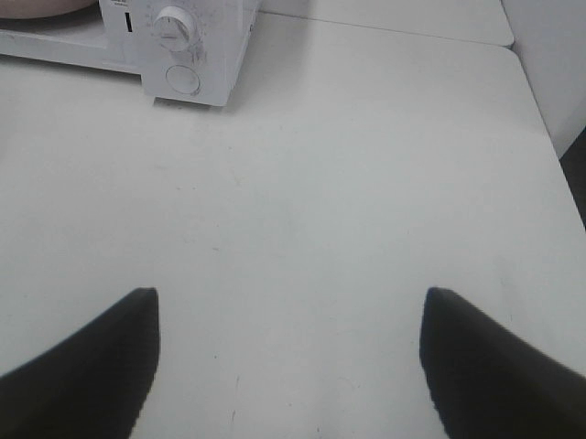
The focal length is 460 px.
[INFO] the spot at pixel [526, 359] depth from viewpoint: 8.4 cm.
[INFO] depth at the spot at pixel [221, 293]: 39.0 cm.
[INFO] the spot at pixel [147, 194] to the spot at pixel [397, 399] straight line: 29.0 cm.
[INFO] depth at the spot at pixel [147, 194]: 45.0 cm.
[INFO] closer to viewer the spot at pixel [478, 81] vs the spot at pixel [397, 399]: The spot at pixel [397, 399].
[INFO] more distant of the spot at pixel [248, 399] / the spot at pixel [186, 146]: The spot at pixel [186, 146].
